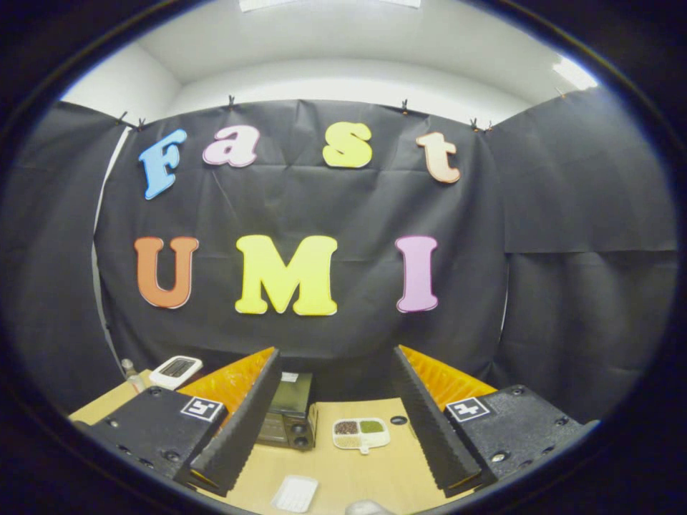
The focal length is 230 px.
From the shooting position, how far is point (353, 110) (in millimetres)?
808

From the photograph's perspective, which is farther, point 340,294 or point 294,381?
point 340,294

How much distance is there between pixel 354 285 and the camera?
77.0cm

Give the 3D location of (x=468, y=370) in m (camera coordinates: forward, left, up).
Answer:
(0.746, -0.527, -0.538)

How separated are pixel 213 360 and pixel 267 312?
1.039 feet

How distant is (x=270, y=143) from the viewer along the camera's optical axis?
0.77m

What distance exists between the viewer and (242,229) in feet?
2.46

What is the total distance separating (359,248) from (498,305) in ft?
2.10

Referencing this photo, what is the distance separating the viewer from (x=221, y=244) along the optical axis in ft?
2.41

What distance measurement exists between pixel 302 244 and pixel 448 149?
0.77 metres

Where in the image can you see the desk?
(340, 468)

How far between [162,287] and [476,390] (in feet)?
3.16

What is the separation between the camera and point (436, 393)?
0.273 ft

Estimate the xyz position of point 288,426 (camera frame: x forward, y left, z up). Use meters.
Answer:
(0.336, 0.112, -0.401)

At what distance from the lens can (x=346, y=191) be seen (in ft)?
2.60

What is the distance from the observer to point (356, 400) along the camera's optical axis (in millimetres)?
708

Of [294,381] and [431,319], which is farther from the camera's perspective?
[431,319]
